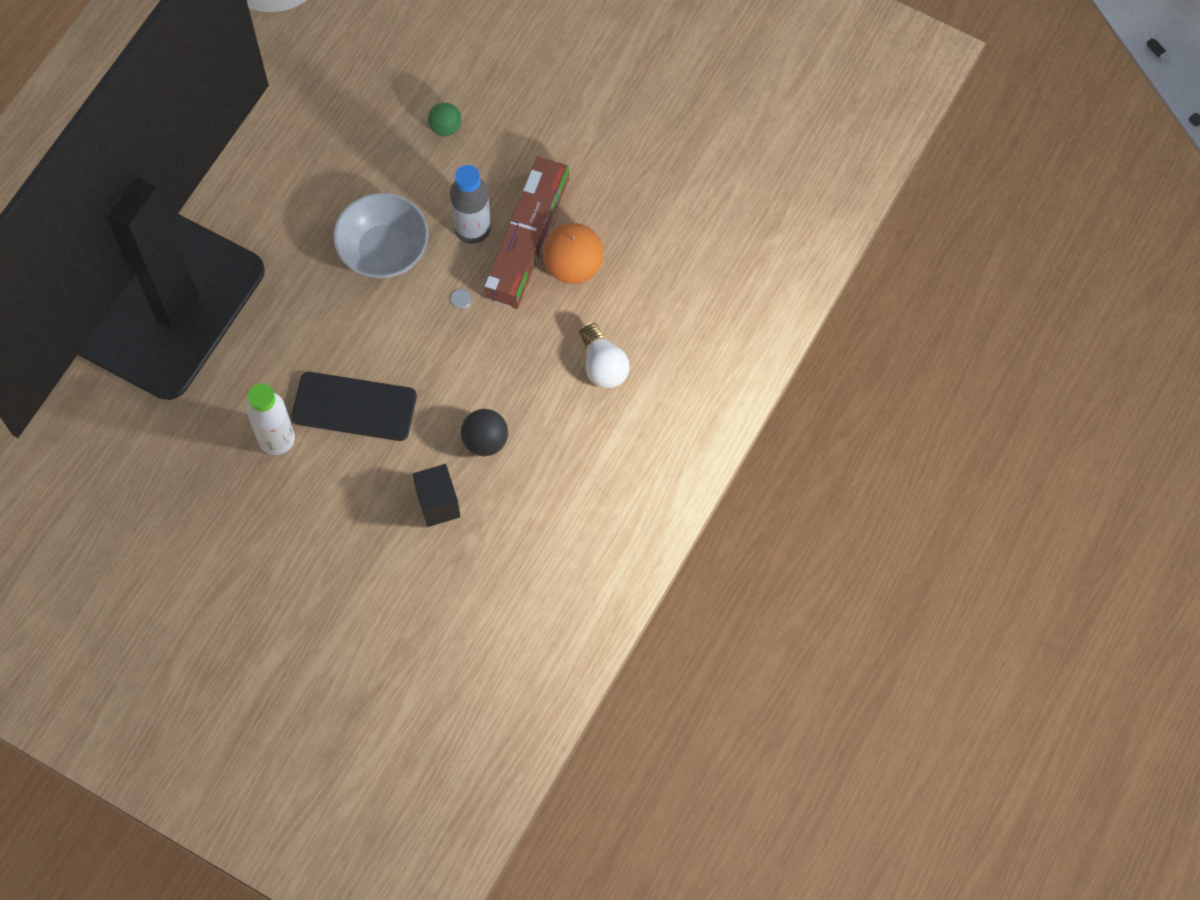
| pixel (1018, 549) distance to camera | 3.08 meters. |
| est. distance the bowl at pixel (381, 235) to the bottle at pixel (269, 420) | 0.32 meters. |
| dist pixel (4, 201) to the phone at pixel (354, 406) | 0.53 meters. |
| camera-to-bowl at pixel (381, 235) distance | 2.58 meters. |
| the ball at pixel (444, 119) camera range | 2.60 meters. |
| Euclidean pixel (168, 441)–the ball at pixel (444, 119) | 0.53 meters. |
